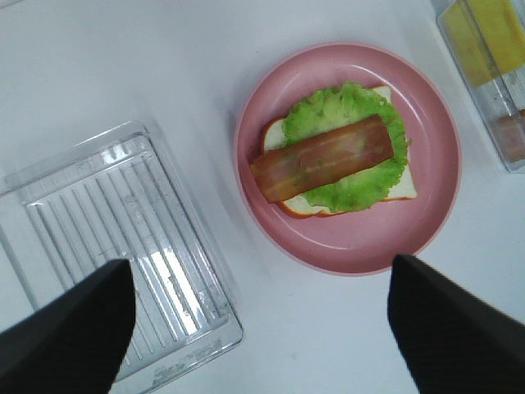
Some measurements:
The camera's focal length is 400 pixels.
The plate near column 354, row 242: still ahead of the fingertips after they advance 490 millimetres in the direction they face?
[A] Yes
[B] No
[B]
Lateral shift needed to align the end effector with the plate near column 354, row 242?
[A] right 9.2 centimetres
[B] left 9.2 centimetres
[A]
